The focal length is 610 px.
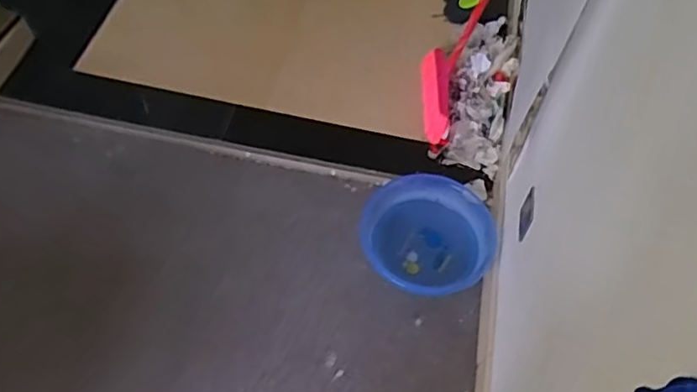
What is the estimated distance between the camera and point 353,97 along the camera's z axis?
189.0cm

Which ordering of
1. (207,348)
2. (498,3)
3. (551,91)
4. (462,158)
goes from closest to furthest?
(551,91)
(207,348)
(462,158)
(498,3)

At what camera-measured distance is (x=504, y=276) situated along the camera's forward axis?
135.1cm

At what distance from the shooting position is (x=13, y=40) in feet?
6.64

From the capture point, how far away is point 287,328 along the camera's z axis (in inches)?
54.90

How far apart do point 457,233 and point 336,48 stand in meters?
0.81

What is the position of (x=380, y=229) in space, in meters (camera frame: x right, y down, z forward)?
(0.084, 0.083, 1.499)

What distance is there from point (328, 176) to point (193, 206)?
35.3cm

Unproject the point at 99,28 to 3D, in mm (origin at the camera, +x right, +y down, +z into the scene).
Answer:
(-748, -508, 2040)

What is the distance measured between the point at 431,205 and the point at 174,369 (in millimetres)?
695

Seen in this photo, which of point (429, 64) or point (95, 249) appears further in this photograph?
point (429, 64)

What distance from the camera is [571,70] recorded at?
108.0 cm

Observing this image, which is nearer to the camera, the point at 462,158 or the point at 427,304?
the point at 427,304

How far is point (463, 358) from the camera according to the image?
4.375ft

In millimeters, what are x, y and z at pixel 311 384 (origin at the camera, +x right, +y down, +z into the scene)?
(-76, 404, 1317)

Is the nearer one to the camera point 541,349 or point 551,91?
point 541,349

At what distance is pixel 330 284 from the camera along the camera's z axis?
1470mm

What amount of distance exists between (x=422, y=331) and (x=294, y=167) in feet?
2.00

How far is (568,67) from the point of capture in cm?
109.5

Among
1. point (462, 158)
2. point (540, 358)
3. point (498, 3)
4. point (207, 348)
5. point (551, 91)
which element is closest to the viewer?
point (540, 358)

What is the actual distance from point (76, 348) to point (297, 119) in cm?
83.3

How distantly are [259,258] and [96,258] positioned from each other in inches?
13.50

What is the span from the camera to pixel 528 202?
4.101 ft
